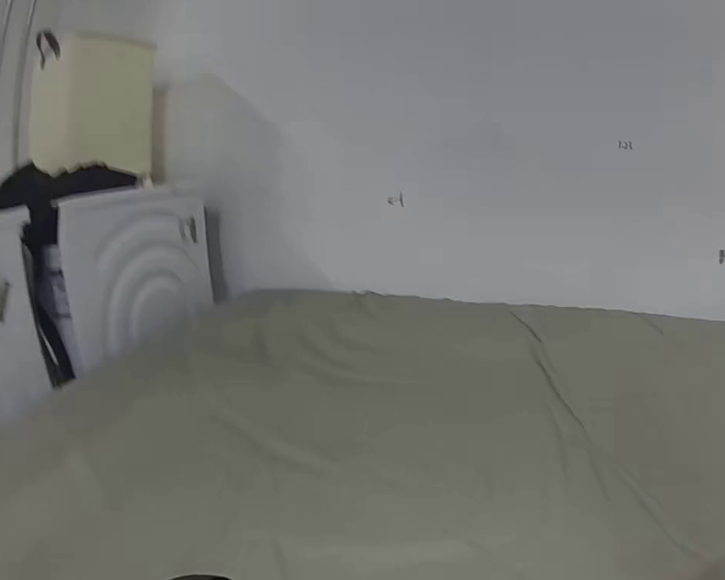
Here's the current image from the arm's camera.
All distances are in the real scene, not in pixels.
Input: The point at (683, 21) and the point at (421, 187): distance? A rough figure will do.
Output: About 93 cm.
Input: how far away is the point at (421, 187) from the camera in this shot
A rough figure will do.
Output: About 127 cm.
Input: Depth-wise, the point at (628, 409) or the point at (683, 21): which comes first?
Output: The point at (628, 409).
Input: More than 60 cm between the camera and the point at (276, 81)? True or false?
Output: True.
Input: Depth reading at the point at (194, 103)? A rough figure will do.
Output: About 153 cm.
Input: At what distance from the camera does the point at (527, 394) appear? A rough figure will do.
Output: About 61 cm.
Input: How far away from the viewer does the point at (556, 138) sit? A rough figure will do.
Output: About 109 cm.
